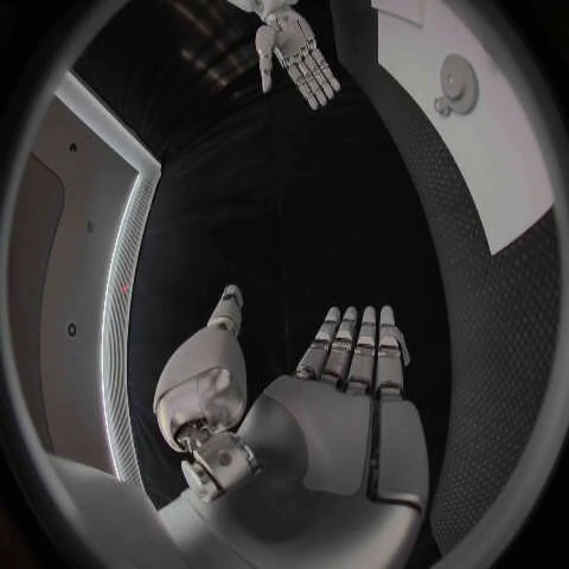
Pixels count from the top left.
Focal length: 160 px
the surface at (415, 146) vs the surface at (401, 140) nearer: surface at (415, 146)
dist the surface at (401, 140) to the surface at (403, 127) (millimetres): 23
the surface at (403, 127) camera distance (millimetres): 194
